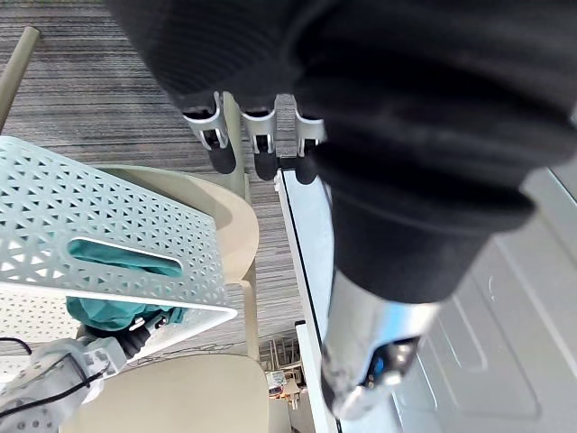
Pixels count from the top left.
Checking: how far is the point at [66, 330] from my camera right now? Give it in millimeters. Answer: Around 450 mm
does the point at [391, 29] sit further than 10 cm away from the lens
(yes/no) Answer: No
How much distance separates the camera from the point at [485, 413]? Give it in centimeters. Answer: Around 26.4 cm
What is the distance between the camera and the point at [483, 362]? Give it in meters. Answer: Around 0.260 m
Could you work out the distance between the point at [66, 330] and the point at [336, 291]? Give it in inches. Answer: Around 21.8 in
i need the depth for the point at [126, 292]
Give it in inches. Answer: Around 9.3 in
